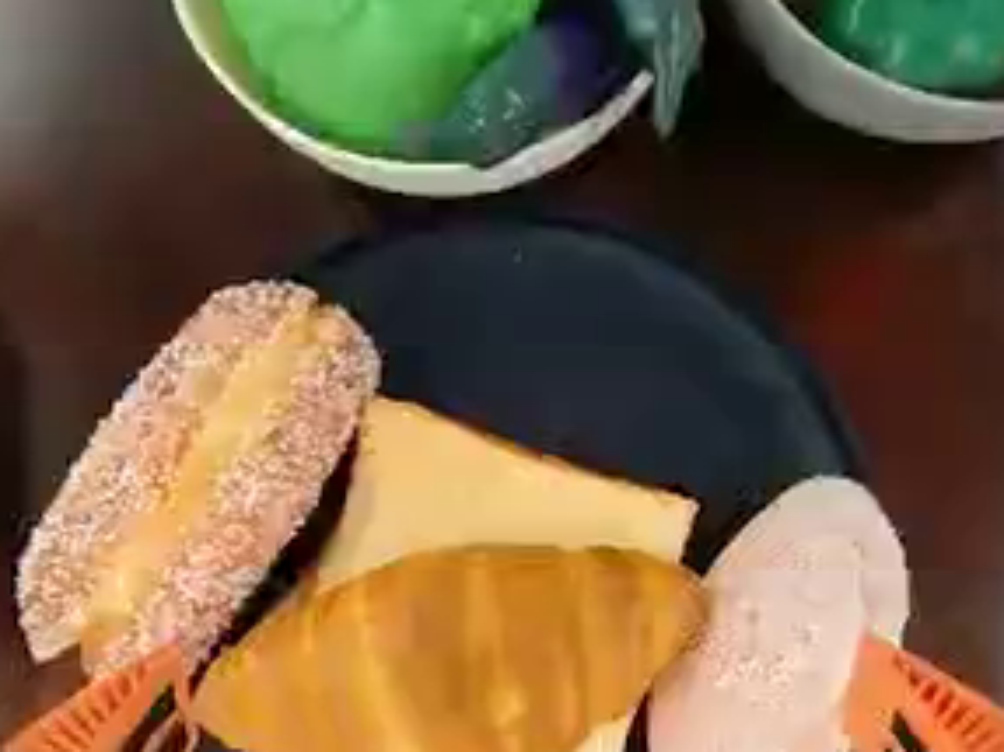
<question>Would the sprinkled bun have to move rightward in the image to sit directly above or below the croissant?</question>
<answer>yes</answer>
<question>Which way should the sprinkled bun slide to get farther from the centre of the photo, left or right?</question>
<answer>left</answer>
